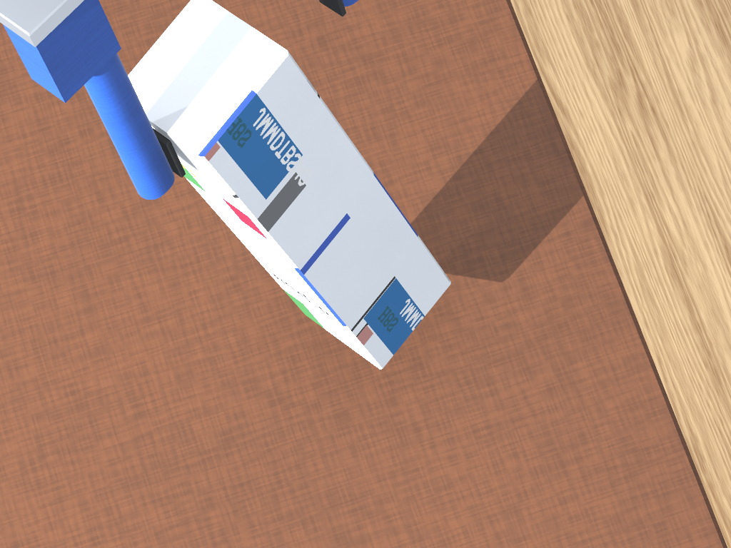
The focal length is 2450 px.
<question>How far off is the spot at <490, 500> from the box at <288, 179>? I need it in cm. Roughly is fine. Just the number.</question>
<answer>19</answer>
<question>What distance separates the spot at <327, 278> from the camera? I need it in cm. Roughly is fine. Just the number.</question>
<answer>82</answer>
<question>What's the depth to the spot at <490, 500>? I need it in cm. Roughly is fine. Just the number.</question>
<answer>90</answer>
<question>So how far is the spot at <173, 93> from the spot at <269, 340>? I need it in cm. Roughly is fine. Just the number.</question>
<answer>20</answer>
<question>How much distance separates the camera from the box at <288, 179>? I need it in cm. Roughly is fine. Just the number.</question>
<answer>77</answer>
<question>Distance between the spot at <327, 278> and the spot at <280, 25> please
I need it in cm. Roughly is fine. Just the number.</question>
<answer>18</answer>
